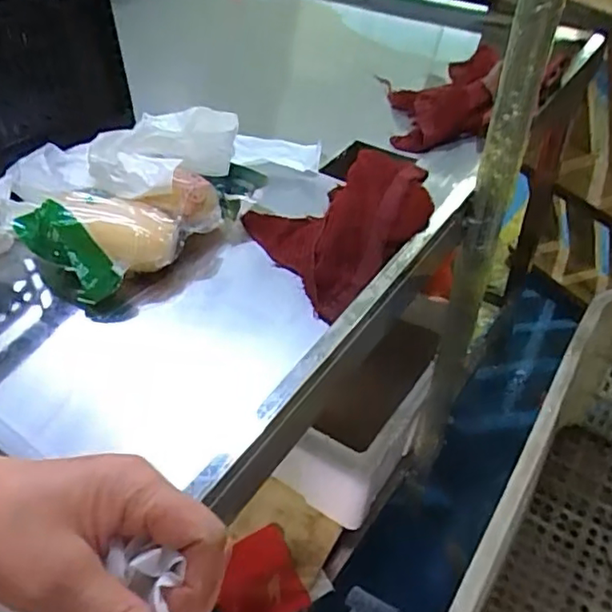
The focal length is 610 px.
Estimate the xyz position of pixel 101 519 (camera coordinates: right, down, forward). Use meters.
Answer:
(-0.082, 0.086, 0.243)

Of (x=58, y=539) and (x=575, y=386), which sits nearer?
(x=58, y=539)

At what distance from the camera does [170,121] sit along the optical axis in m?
0.73

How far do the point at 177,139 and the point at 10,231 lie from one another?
0.741ft

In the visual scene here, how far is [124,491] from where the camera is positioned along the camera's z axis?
24.9cm

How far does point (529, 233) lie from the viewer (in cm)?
137.4

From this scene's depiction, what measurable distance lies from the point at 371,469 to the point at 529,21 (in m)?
0.62

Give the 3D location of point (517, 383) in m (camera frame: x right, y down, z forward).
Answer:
(0.522, 0.191, 1.500)

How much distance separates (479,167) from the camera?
698mm

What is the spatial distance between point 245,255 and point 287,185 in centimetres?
14.1

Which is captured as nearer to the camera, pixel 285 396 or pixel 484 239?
pixel 285 396

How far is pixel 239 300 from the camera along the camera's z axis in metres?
0.65

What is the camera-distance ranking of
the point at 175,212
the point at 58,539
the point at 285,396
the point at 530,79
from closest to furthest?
the point at 58,539 < the point at 285,396 < the point at 530,79 < the point at 175,212

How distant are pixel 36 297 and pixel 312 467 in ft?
1.82

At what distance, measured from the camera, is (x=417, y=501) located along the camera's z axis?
127.1cm

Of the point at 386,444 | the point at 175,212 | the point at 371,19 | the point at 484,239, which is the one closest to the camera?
the point at 175,212

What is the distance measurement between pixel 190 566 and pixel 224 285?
0.46 metres

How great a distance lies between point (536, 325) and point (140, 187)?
1269mm

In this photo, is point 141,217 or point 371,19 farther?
point 371,19

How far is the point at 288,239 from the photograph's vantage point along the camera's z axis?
27.84 inches

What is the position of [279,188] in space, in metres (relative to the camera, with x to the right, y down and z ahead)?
(-0.034, -0.152, 0.785)

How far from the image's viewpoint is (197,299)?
0.66 meters

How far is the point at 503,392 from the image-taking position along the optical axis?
4.850 feet
